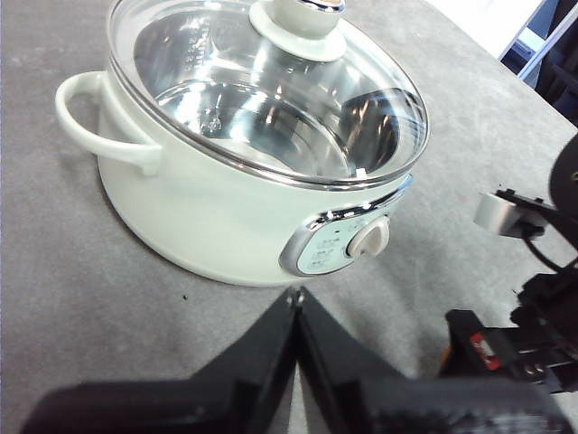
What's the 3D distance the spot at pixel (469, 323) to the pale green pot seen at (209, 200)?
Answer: about 20.9 cm
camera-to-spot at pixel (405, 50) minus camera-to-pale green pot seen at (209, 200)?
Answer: about 52.2 cm
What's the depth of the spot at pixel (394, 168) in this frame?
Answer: about 27.2 cm
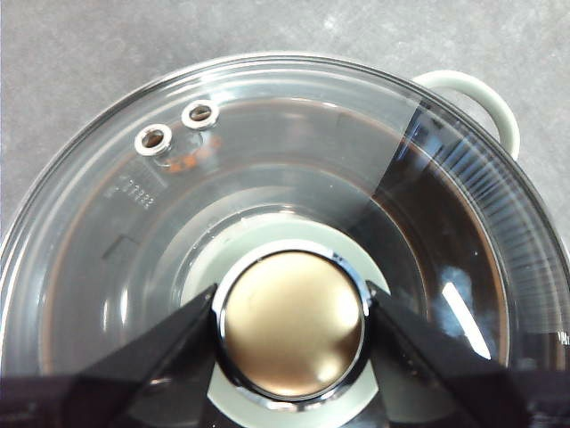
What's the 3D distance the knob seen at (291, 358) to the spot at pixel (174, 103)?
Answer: about 12.4 cm
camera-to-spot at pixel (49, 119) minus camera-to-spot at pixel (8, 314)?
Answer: about 17.4 cm
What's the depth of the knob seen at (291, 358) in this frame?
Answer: about 10.4 cm
